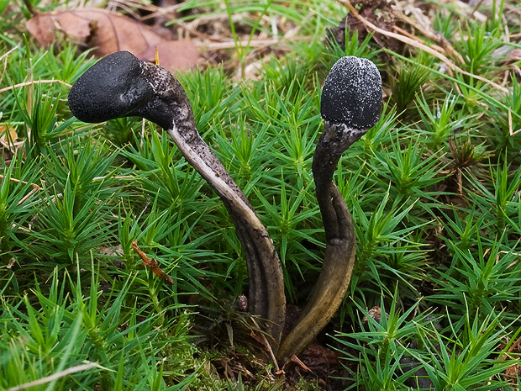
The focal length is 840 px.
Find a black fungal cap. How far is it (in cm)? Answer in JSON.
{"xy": [110, 89], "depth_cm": 19.0}
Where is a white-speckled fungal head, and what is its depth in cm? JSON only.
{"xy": [352, 93], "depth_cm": 19.7}
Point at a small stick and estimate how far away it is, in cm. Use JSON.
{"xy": [152, 264], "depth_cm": 21.2}
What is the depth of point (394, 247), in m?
0.24
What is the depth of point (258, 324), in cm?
22.9
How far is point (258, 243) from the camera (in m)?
0.22
